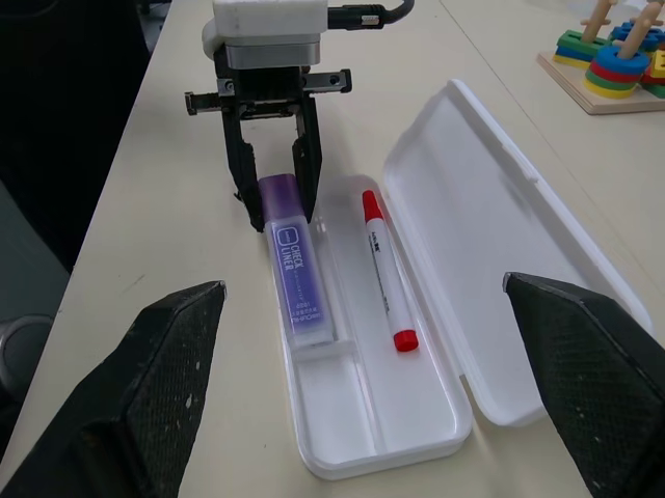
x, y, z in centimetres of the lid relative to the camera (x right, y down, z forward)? (8.2, -1.8, 22.5)
